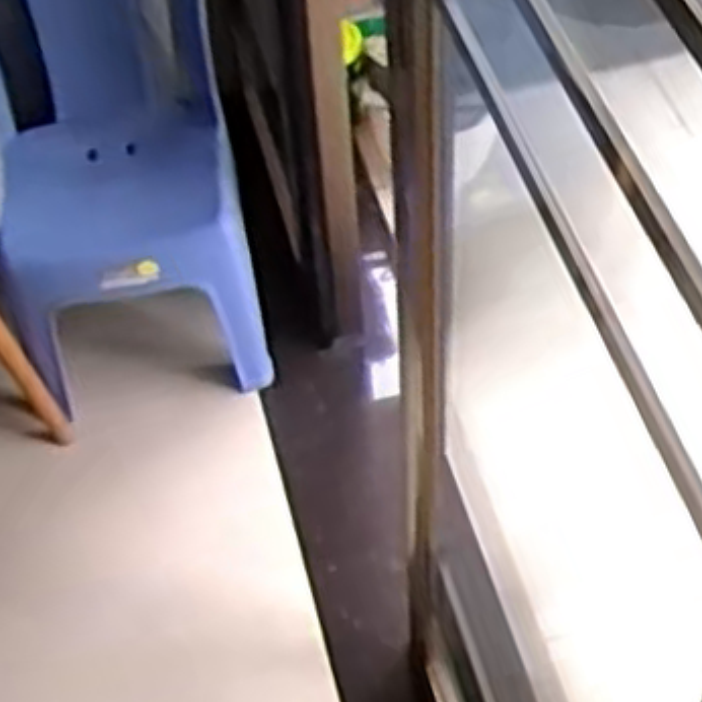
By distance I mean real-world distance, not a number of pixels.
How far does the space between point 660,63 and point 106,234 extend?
1.15 m

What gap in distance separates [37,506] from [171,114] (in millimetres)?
598

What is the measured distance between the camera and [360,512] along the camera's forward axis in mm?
1785

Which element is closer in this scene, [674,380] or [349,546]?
[349,546]

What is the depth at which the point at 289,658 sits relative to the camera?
1625mm

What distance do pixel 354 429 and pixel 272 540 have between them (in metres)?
0.24

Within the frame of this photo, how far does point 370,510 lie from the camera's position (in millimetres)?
1789

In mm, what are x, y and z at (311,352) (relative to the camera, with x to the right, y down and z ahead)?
(-61, 2, 1945)

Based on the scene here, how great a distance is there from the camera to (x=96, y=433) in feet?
6.12

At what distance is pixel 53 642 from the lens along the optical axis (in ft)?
5.54

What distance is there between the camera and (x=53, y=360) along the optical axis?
180.4 cm

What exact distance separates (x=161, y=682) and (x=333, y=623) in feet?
0.78

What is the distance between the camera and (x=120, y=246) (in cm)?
166.0

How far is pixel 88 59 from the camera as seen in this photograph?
5.824 ft

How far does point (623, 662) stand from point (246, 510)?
597mm

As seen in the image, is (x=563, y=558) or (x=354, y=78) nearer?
(x=563, y=558)

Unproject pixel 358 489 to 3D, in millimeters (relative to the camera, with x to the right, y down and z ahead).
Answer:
(11, 203, 1811)

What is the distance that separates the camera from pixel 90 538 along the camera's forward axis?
179.0 cm

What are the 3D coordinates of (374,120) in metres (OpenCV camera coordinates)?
(0.040, -0.394, 2.137)

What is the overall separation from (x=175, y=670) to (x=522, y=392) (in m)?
0.64

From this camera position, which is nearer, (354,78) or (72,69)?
(72,69)
